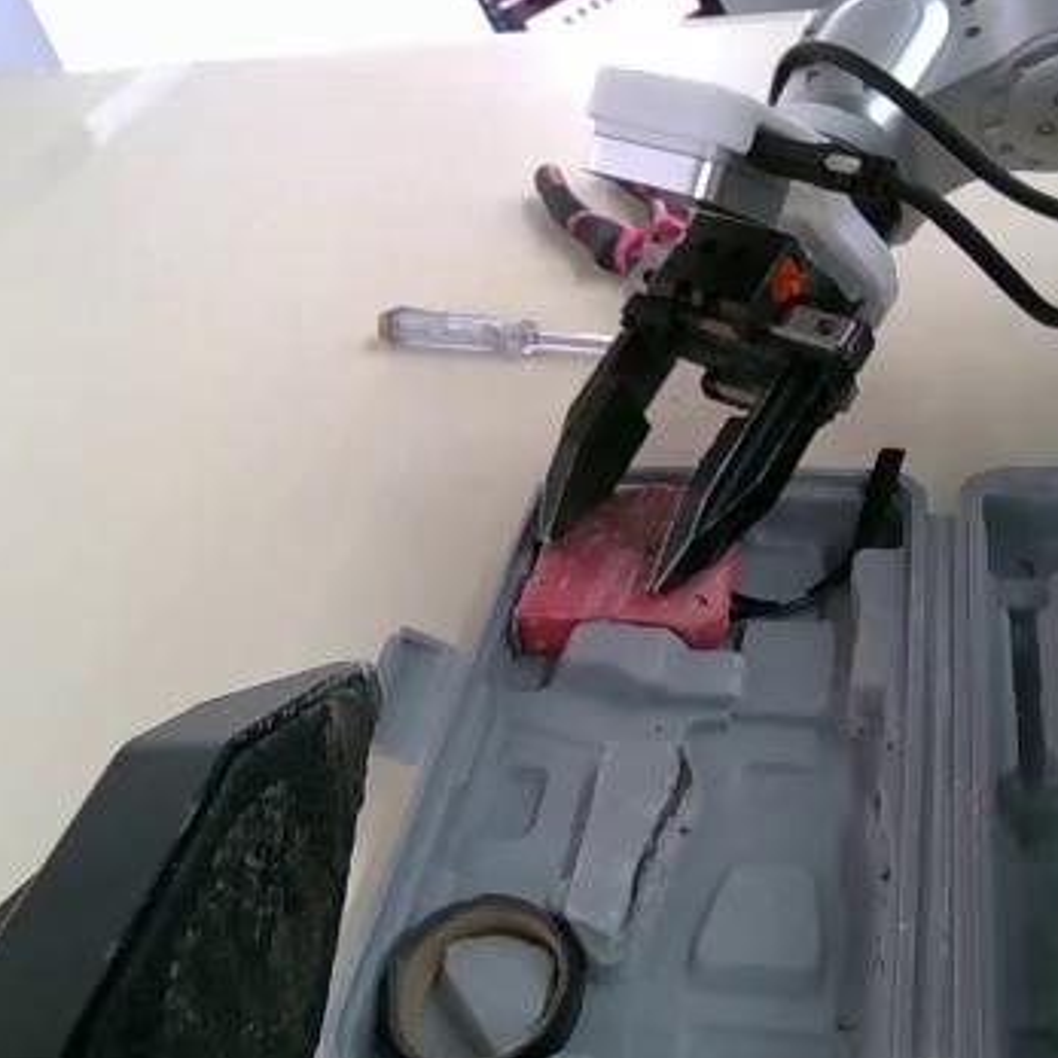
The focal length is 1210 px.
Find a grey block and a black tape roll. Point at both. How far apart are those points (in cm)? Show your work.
Grey block: at (644, 782), depth ≈ 29.4 cm
Black tape roll: at (413, 974), depth ≈ 26.6 cm
Difference in the image plane ≈ 6.3 cm
Depth difference = 29.4 - 26.6 = 2.8 cm
Distance = √(difference in the image plane² + depth difference²) = √(6.3² + 2.8²) = 6.9 cm
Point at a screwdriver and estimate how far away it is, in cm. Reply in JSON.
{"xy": [413, 327], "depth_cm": 49.1}
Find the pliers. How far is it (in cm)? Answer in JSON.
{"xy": [617, 242], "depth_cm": 50.8}
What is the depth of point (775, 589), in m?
0.345
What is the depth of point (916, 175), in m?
0.345
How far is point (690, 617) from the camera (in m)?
0.333
